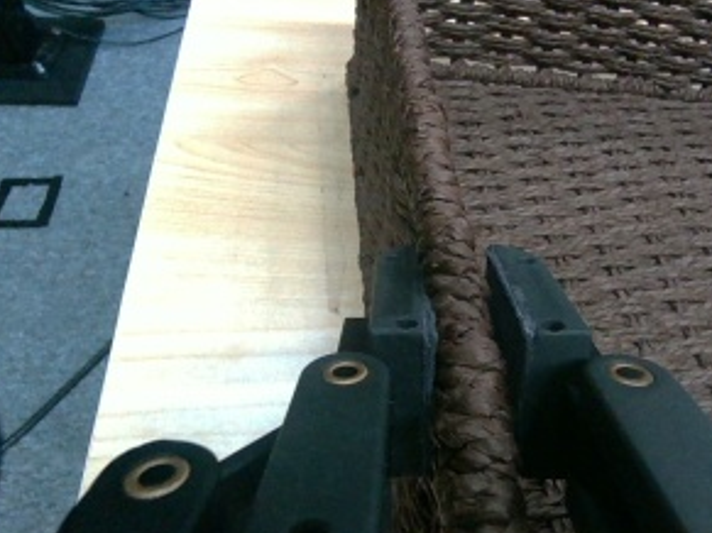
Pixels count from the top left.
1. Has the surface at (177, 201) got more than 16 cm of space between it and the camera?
Yep.
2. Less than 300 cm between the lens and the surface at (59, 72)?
Yep.
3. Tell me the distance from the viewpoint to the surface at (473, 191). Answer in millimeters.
Roughly 240 mm from the viewpoint.
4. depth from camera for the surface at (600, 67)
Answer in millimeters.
Estimated at 283 mm.
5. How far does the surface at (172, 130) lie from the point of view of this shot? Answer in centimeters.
Somewhere near 26.6 cm.
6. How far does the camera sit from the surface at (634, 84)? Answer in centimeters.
Close to 28.6 cm.
